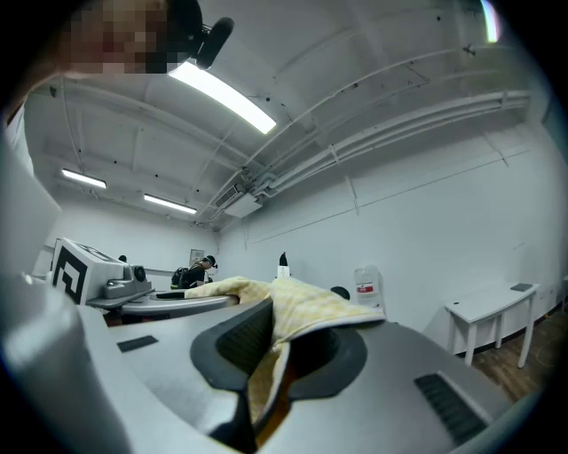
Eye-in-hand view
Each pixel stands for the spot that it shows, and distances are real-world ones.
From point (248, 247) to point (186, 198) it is one hundred ninety-five centimetres.
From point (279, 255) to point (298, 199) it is one hundred ten centimetres.
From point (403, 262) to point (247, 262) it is two hundred eighty-six centimetres.
